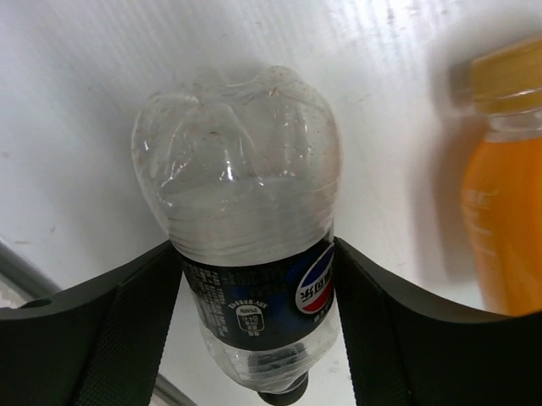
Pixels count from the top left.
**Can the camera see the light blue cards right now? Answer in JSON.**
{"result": false}

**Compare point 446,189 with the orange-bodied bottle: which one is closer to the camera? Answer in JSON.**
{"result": "orange-bodied bottle"}

